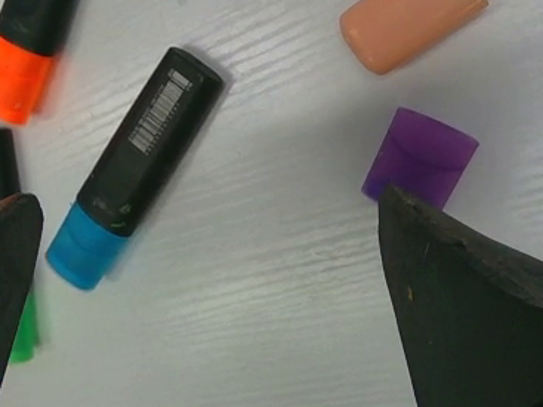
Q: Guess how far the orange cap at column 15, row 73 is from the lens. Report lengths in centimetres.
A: Approx. 23.2 cm.
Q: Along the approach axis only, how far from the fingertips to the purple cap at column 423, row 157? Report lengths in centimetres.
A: Approx. 2.9 cm.
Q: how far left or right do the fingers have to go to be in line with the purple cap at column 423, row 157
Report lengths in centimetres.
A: Right 6.7 cm.
